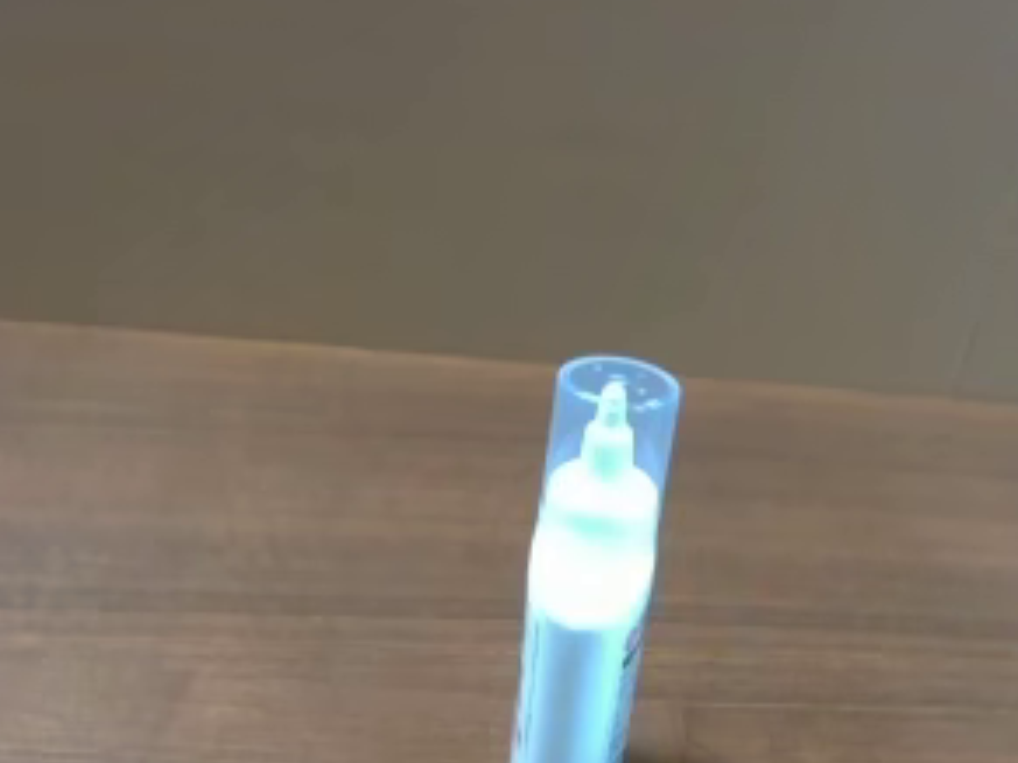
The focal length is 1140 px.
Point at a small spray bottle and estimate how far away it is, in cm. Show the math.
Location: (610, 432)
Edges: (528, 608), (643, 625)
Apparent size = sqrt((643 - 528)**2 + (625 - 608)**2) = 116 px
True size ~ 2.8 cm
Distance = focal length * true size / apparent size = 1140 * 2.8 / 116 = 27.5 cm
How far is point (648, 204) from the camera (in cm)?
59.1
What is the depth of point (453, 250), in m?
0.601
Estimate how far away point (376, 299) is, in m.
0.615
